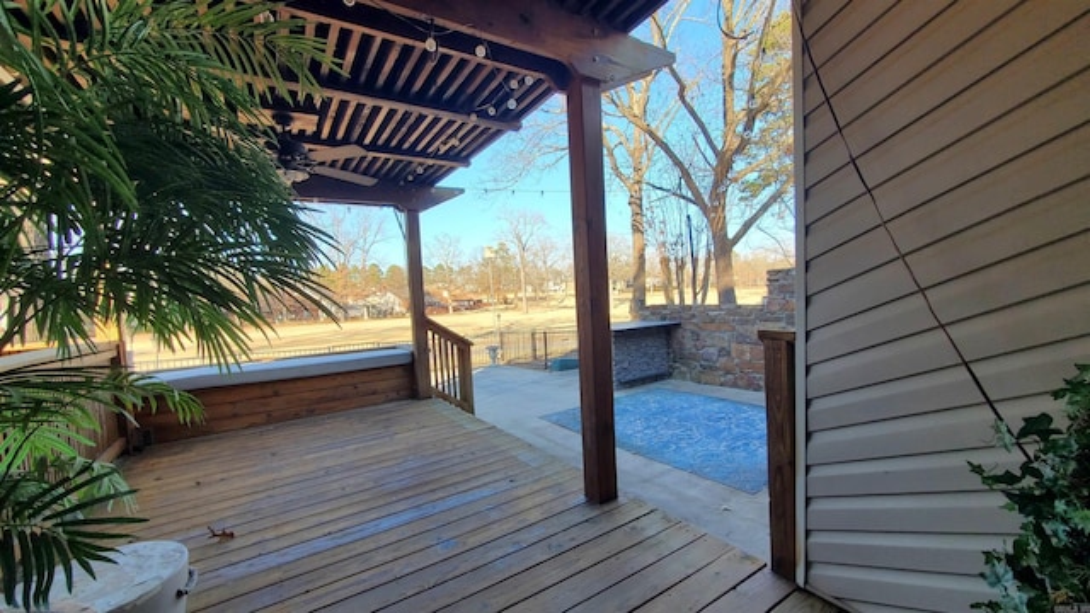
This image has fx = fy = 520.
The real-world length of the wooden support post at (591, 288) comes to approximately 257 cm.
